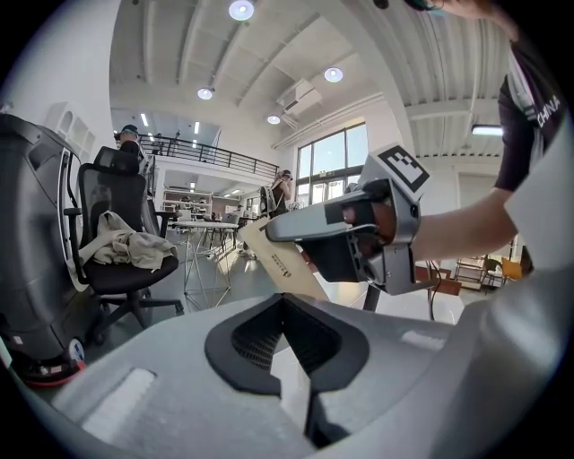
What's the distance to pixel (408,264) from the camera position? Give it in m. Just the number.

0.10

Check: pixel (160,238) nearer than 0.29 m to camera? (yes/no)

No

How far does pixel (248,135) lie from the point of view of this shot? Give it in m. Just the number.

5.58

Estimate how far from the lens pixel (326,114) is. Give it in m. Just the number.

4.11

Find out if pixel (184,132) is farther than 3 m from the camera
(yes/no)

Yes

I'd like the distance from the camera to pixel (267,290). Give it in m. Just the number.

1.36

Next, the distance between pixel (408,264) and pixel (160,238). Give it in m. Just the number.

1.06

